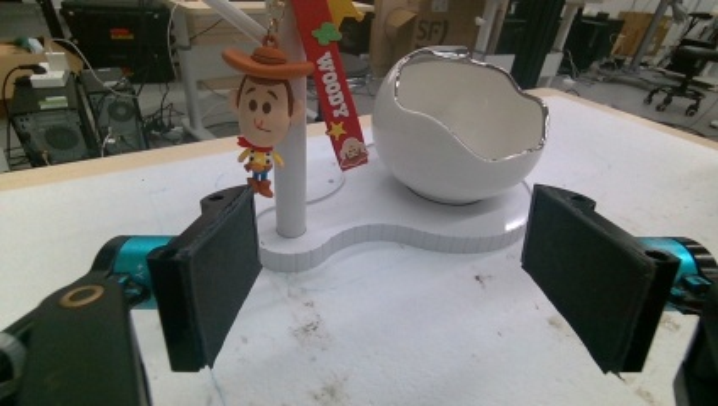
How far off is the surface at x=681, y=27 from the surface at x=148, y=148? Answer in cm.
451.0

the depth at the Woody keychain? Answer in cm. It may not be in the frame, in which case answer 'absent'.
17.0

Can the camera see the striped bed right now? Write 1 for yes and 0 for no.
0

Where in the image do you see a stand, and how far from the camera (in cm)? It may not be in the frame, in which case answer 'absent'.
x=398, y=230, 27.1 cm

